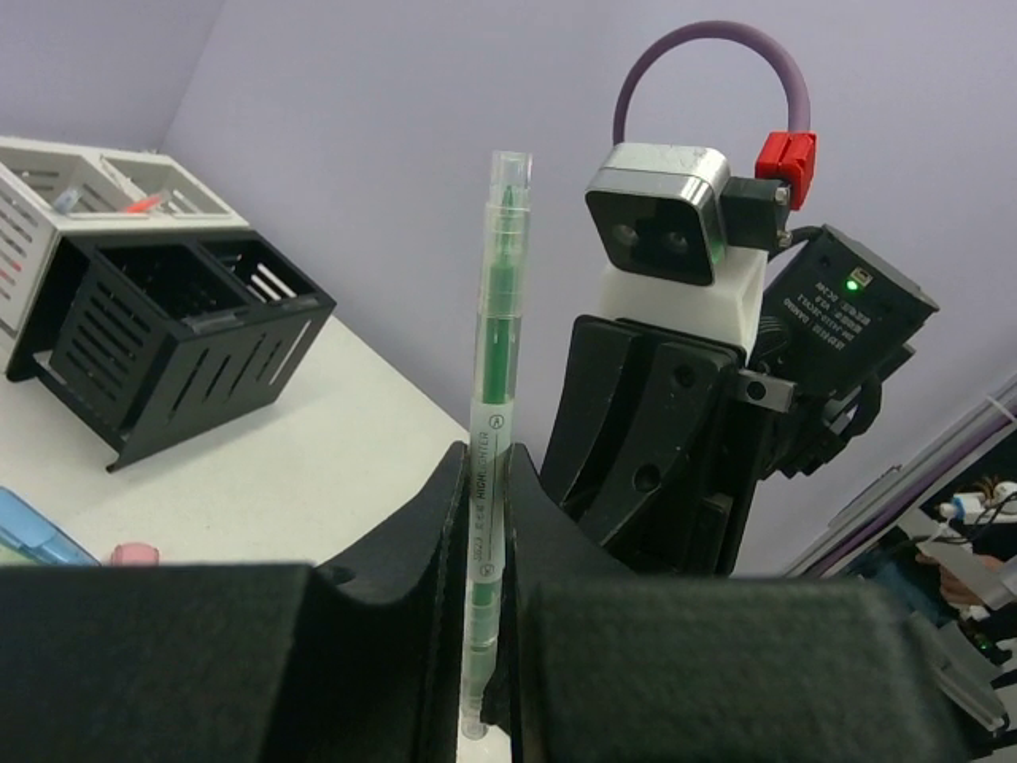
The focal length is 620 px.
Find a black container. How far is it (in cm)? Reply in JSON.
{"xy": [164, 334], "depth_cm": 40.0}
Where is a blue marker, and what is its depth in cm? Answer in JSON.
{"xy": [29, 533], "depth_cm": 36.2}
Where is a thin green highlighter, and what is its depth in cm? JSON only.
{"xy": [506, 231], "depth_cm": 11.0}
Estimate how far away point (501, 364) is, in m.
0.123
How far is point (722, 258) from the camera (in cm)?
20.3
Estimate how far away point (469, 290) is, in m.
0.811
